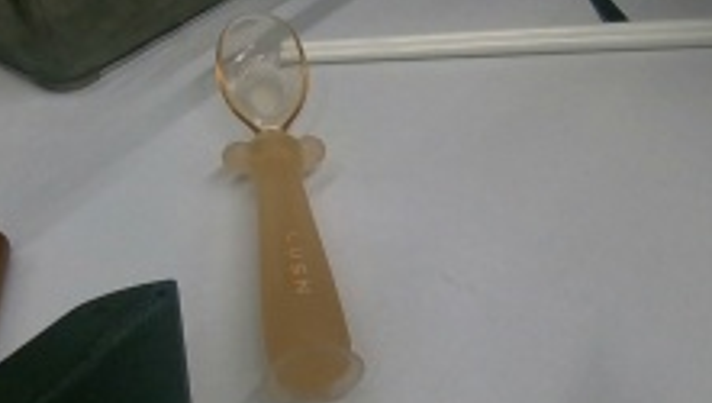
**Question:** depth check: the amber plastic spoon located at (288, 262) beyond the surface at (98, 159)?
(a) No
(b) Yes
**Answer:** a

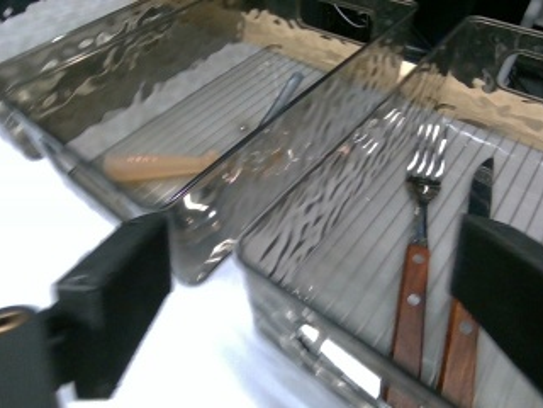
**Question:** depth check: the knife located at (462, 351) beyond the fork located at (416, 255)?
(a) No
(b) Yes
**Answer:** a

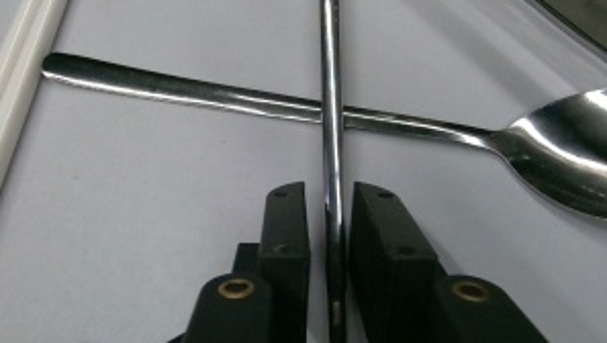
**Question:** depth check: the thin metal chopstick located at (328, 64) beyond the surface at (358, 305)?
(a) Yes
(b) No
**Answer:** a

